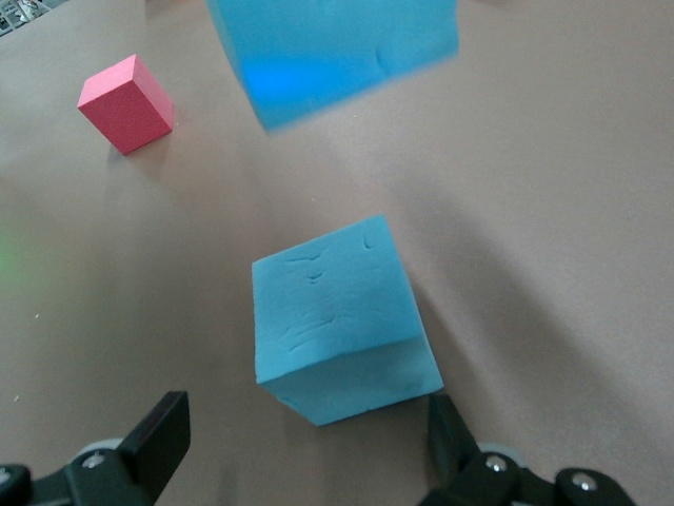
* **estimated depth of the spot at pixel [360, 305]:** 156 mm.
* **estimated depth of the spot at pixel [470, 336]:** 195 mm.
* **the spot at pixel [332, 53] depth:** 133 mm.
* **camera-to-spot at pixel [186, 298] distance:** 272 mm.
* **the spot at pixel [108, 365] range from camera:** 261 mm.
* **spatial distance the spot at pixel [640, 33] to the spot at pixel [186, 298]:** 356 mm.
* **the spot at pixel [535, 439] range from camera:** 162 mm.
